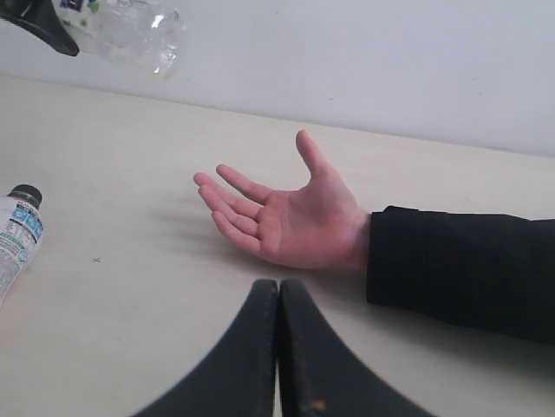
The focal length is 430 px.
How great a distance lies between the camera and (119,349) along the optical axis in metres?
0.35

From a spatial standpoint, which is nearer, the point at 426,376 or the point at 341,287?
the point at 426,376

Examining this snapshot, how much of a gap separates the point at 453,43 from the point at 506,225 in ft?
1.14

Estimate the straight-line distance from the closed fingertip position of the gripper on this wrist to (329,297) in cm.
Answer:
29.7

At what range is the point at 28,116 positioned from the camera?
69.3 centimetres

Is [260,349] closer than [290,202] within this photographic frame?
Yes

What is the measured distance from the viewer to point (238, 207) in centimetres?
43.4

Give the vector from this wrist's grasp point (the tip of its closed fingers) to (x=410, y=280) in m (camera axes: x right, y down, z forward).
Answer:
(0.104, 0.036, 0.219)

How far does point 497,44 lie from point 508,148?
0.529ft

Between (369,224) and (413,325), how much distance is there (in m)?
0.10

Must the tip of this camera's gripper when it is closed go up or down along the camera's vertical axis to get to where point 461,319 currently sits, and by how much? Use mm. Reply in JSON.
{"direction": "down", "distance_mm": 65}

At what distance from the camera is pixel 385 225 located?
0.35m

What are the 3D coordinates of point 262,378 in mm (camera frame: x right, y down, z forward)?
(-2, 31, 71)

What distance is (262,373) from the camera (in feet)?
0.24

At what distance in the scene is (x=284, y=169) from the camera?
1.930ft

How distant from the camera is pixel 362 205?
0.53 m

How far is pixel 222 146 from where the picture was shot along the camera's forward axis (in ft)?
2.09

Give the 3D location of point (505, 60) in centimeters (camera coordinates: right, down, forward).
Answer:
(30.7, -17.6, 57.9)

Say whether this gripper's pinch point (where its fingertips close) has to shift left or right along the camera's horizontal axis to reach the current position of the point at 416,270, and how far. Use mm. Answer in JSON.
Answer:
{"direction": "right", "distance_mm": 108}

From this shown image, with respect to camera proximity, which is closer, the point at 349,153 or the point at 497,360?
the point at 497,360

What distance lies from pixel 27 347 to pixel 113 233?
146 mm

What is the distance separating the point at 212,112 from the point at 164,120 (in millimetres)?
82

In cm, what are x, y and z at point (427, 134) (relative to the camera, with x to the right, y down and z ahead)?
(23.6, -8.9, 67.0)

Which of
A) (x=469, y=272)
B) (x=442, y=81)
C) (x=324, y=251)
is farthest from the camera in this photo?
(x=442, y=81)

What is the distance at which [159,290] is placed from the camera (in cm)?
40.6

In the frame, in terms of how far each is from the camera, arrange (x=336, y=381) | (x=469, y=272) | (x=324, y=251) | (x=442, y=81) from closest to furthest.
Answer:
1. (x=336, y=381)
2. (x=469, y=272)
3. (x=324, y=251)
4. (x=442, y=81)

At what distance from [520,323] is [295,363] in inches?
11.72
